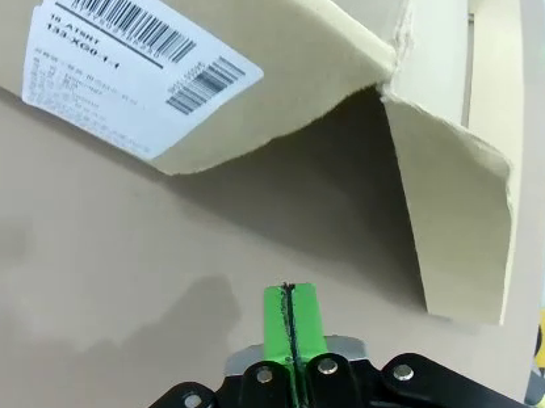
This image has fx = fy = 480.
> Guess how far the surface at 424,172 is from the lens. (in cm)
approx. 11.7cm
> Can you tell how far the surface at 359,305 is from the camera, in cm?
approx. 24.2cm
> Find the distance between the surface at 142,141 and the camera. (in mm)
approx. 153mm
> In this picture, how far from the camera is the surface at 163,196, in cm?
approx. 18.8cm
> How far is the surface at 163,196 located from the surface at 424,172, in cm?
approx. 10.9cm
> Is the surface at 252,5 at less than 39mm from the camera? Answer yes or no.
no
